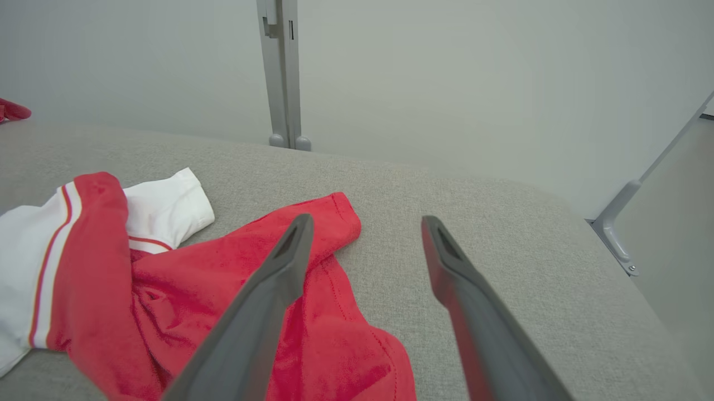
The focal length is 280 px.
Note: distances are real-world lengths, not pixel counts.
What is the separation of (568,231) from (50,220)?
55.6 centimetres

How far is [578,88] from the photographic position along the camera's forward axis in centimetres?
60.4

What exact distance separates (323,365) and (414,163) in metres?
0.632

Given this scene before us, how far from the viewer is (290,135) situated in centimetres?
73.4

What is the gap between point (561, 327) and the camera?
24.5 centimetres

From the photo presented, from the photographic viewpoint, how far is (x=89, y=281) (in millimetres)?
186

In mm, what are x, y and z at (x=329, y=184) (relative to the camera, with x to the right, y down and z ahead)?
(-36, -21, 366)

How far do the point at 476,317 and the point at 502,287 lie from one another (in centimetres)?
24.0

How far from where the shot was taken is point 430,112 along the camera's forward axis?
66.4 centimetres

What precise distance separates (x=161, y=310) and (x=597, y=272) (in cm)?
43.2

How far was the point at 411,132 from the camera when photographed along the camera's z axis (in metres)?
0.699

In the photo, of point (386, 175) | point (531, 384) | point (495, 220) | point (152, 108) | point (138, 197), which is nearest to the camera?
point (531, 384)

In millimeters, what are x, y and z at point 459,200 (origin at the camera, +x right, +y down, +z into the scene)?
(138, 2, 370)

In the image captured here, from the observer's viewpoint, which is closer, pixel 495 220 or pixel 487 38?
pixel 495 220

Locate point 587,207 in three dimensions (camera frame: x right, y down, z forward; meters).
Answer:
(0.693, 0.024, 0.809)

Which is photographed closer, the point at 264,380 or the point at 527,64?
the point at 264,380

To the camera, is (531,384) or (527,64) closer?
(531,384)

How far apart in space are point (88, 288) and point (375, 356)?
20.6 centimetres

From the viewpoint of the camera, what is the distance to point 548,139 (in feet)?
2.248

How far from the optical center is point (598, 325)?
253 mm

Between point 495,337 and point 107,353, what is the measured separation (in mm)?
221

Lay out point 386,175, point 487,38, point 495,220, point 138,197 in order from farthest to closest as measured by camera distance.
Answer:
1. point 487,38
2. point 386,175
3. point 495,220
4. point 138,197

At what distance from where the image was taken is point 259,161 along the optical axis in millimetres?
396
